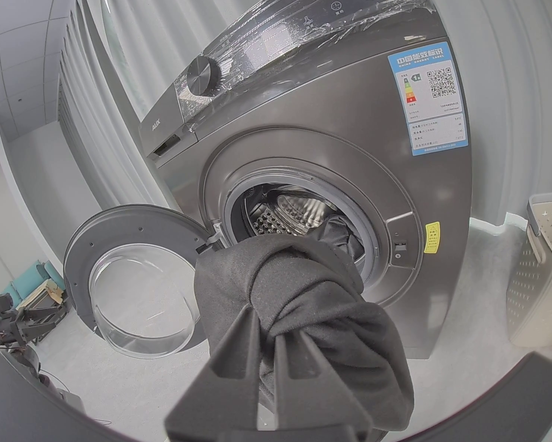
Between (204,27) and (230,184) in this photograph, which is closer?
(230,184)

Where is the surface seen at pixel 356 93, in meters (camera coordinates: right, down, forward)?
(0.089, -0.136, 0.175)

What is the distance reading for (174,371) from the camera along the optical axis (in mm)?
675

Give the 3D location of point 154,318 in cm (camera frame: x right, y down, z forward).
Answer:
(-32.3, 27.1, 43.9)

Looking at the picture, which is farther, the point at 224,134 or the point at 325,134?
the point at 224,134

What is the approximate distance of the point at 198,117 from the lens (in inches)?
10.96

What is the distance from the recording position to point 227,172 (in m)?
0.347

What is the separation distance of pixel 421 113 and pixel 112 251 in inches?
23.40

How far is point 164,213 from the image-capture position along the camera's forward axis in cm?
39.7

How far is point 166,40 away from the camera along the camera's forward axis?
68.6 cm

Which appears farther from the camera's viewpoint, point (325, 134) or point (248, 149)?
point (248, 149)

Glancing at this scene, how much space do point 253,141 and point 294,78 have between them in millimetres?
114

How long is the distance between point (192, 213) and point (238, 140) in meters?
0.272

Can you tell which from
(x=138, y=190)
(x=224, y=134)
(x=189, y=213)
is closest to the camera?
(x=224, y=134)

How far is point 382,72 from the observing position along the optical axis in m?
0.150

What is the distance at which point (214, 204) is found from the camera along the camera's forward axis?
42.5 cm

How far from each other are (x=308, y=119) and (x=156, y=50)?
4.068 ft

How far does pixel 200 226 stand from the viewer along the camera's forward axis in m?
0.449

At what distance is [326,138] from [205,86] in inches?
7.25

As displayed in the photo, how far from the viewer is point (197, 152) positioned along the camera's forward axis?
1.094 feet

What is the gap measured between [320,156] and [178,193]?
36.9 centimetres

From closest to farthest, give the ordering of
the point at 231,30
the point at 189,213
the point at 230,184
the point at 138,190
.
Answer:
the point at 231,30
the point at 230,184
the point at 189,213
the point at 138,190

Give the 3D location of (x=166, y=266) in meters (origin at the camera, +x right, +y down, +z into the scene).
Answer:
(-0.258, 0.112, 0.417)
